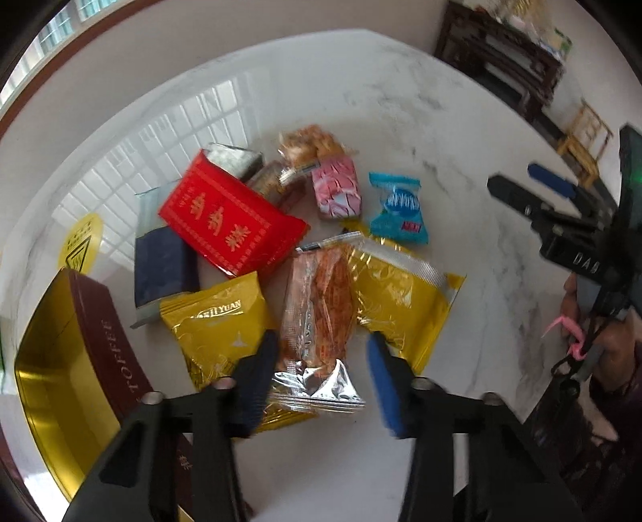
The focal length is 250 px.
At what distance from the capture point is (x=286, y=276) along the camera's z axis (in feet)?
0.533

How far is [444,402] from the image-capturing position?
64 mm

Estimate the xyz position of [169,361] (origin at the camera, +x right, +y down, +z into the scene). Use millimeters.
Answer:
(-107, 63, 141)

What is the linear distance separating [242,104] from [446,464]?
1.136 ft

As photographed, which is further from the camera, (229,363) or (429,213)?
(429,213)

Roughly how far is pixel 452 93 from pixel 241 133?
1.059 feet

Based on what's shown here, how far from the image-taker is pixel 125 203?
190 mm

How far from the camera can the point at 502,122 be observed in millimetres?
255

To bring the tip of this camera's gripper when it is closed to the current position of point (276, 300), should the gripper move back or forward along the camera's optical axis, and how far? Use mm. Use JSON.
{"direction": "forward", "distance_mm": 26}

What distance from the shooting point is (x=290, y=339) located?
121 millimetres

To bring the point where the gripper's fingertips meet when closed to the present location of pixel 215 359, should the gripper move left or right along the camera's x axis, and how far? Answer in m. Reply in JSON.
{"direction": "left", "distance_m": 0.060}

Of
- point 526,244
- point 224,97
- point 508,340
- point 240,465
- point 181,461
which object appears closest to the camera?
point 181,461

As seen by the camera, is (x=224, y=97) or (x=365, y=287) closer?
(x=365, y=287)

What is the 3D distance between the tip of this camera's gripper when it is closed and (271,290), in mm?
49

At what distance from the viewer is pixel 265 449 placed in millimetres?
124

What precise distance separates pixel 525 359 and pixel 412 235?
145 mm

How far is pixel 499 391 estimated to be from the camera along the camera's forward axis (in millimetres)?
135

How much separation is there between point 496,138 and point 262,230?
32.5cm

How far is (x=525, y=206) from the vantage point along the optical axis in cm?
11.2

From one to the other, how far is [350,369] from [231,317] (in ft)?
0.255

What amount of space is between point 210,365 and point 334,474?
0.104 m

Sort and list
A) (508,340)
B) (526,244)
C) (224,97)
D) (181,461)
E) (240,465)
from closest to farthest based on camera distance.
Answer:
1. (181,461)
2. (240,465)
3. (508,340)
4. (526,244)
5. (224,97)

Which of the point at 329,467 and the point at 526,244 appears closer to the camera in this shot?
the point at 329,467

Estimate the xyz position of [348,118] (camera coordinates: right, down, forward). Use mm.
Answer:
(29, -164, 226)

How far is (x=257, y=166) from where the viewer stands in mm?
169

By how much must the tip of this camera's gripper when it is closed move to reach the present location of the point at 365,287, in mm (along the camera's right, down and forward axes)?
(25, -26, 11)

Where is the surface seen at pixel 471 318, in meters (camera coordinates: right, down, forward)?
(0.109, 0.034, 0.155)
